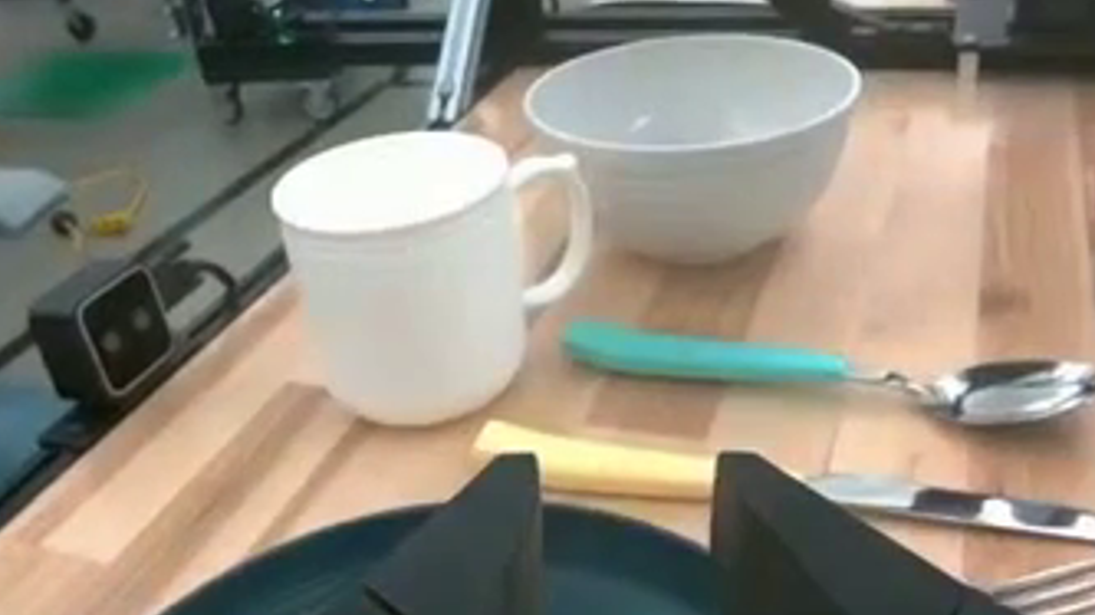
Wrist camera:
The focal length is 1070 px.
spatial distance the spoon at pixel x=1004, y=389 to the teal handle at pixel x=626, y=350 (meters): 0.14
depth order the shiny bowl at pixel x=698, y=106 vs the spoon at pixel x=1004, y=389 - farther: shiny bowl
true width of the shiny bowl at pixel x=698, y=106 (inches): 5
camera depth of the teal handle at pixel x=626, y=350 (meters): 0.42
